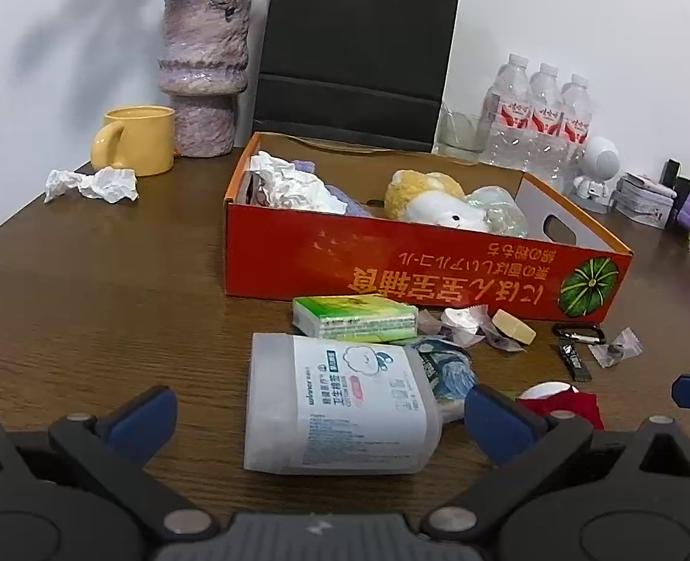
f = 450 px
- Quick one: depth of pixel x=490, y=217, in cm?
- 43.7 cm.
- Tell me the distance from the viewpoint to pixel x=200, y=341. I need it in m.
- 0.274 m.
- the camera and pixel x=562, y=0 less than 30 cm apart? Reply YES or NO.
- NO.
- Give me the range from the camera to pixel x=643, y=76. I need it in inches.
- 26.9 in.
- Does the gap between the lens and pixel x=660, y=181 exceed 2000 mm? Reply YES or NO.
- NO.
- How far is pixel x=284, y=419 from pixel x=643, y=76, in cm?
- 91.8 cm.
